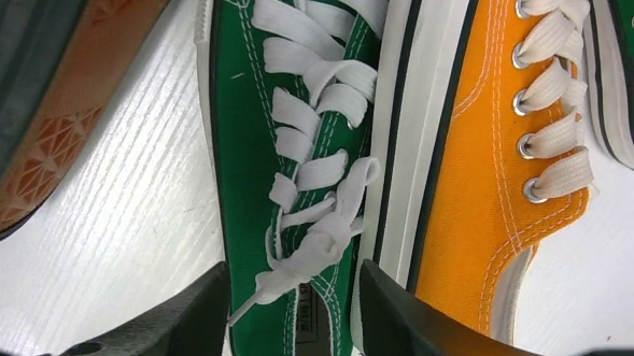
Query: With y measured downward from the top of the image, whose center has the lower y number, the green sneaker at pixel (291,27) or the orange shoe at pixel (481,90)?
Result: The green sneaker
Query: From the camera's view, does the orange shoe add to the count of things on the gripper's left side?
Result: No
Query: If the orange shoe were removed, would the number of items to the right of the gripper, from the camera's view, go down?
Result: Yes
